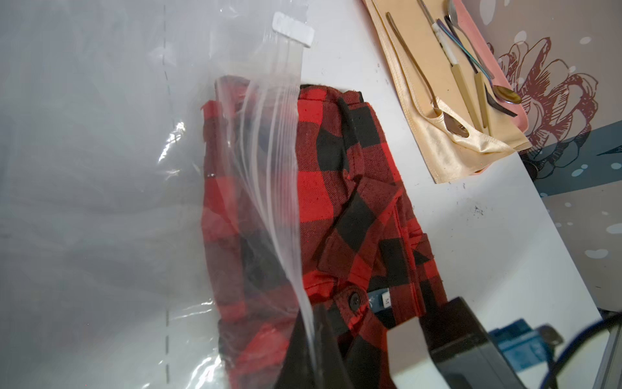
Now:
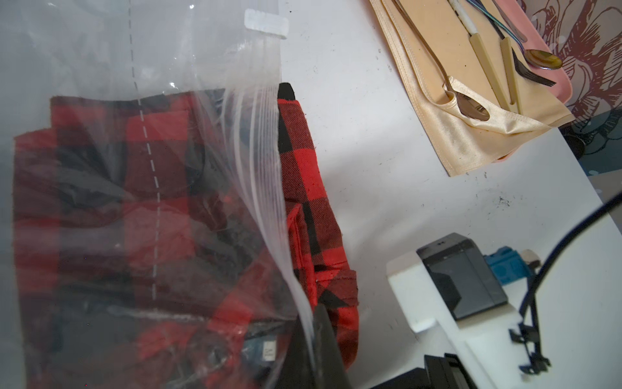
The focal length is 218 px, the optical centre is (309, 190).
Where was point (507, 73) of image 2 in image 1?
[480, 102]
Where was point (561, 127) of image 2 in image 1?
[520, 153]
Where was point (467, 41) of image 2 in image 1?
[449, 70]
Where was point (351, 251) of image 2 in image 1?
hidden
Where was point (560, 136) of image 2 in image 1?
[520, 162]
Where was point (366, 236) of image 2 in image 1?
hidden
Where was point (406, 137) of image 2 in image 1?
[400, 144]
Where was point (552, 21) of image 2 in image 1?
[513, 64]
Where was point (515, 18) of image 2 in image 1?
[485, 58]
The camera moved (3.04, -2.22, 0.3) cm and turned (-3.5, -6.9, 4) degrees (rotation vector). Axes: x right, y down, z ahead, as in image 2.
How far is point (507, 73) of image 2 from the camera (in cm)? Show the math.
Same point in image 1: (480, 102)
Lens distortion: small, but non-square pixels can throw off triangulation
Estimated depth ≈ 32.5 cm
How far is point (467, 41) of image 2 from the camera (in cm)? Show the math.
Same point in image 1: (449, 70)
Lens distortion: small, but non-square pixels can throw off triangulation
Estimated depth ≈ 32.1 cm
